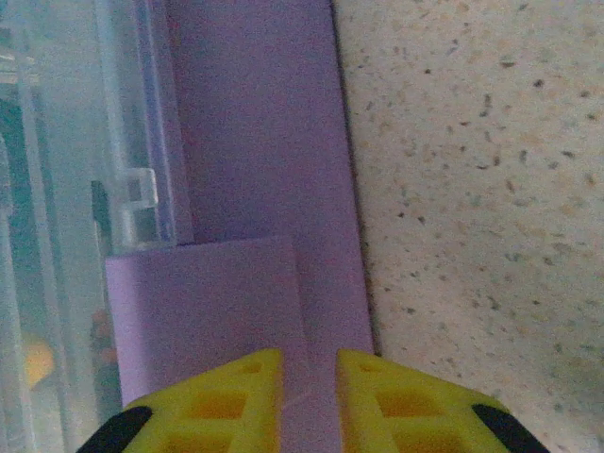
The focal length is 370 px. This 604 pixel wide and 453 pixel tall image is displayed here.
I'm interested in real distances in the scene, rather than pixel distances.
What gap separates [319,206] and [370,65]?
0.052 meters

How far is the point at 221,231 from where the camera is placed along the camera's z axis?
0.097m

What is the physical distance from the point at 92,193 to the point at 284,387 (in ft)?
0.244

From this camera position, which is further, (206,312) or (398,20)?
(398,20)

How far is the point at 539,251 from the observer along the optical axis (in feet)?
0.282

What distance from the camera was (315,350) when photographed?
0.111 metres

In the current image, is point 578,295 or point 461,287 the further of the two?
point 461,287

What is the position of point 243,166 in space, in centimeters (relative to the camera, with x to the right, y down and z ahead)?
(-1.7, -1.8, 10.2)

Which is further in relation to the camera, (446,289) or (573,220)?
(446,289)

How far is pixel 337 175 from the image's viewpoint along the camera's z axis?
125 millimetres

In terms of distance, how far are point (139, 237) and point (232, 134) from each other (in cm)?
3.7

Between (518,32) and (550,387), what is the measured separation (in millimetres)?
84

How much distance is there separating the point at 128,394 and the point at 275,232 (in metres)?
0.053

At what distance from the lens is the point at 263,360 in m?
0.082

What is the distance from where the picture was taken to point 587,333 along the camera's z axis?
3.12 inches

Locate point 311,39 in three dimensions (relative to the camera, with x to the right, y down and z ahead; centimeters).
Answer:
(0.3, -6.4, 12.3)

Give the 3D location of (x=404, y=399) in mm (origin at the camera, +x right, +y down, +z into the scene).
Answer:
(20, 33, 71)

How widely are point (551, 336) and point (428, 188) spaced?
50 millimetres

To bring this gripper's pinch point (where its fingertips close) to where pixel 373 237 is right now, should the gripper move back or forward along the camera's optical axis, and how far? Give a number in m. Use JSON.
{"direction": "forward", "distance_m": 0.041}

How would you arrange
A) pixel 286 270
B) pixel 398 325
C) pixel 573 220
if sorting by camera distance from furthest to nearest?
pixel 398 325 → pixel 286 270 → pixel 573 220

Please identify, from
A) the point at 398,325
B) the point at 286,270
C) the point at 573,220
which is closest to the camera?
the point at 573,220

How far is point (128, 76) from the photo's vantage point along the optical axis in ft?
0.297

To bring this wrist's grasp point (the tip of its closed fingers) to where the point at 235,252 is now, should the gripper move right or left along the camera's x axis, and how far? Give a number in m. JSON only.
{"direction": "left", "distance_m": 0.018}

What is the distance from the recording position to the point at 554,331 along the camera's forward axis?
8.5 centimetres

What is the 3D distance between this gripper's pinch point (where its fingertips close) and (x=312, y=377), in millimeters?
18

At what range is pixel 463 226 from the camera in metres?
0.102

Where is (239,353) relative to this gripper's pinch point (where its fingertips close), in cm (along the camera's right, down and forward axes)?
(-1.7, -0.6, -0.6)
